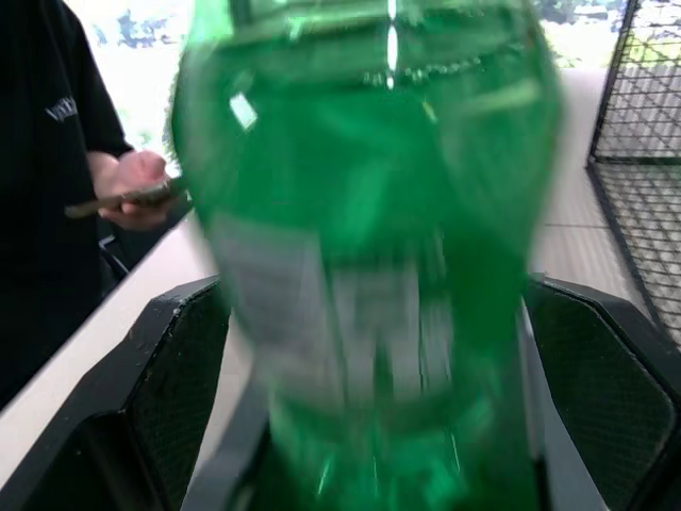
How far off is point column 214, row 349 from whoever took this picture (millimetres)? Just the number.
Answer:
83
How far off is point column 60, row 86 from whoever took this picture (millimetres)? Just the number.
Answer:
513
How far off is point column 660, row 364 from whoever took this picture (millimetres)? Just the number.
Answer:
60
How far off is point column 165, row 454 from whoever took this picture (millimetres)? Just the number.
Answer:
64
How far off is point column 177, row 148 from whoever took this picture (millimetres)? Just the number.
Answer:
72
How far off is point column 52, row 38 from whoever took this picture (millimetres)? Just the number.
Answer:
496
